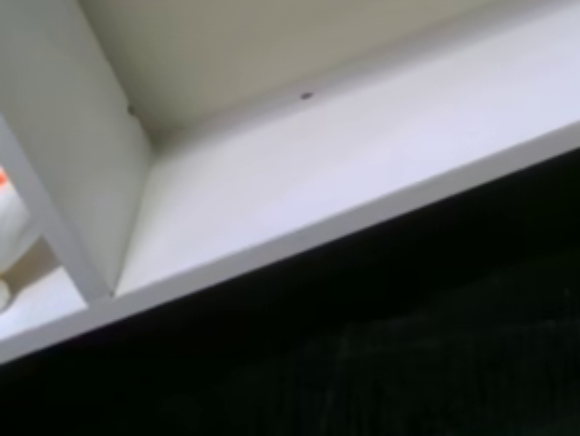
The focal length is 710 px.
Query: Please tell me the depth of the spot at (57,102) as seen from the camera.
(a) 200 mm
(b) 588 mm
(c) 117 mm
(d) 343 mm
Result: d
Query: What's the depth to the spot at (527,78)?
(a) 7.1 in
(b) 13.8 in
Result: b
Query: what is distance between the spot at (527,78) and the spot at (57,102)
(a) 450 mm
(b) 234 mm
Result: b
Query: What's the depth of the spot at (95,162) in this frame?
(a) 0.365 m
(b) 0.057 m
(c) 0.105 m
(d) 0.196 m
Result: a
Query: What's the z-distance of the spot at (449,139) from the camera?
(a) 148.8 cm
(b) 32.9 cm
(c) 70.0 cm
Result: b
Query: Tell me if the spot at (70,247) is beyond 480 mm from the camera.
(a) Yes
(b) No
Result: b
